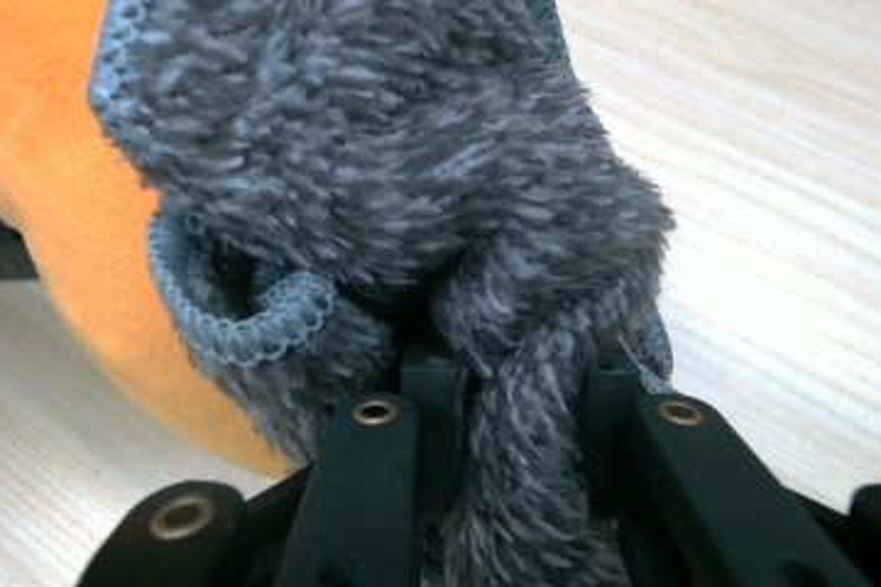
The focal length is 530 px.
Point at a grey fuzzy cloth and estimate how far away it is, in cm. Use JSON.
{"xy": [363, 140], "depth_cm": 7.2}
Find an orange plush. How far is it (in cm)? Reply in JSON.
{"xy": [30, 165], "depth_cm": 10.1}
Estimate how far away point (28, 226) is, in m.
0.114
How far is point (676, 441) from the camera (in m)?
0.065
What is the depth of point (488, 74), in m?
0.078
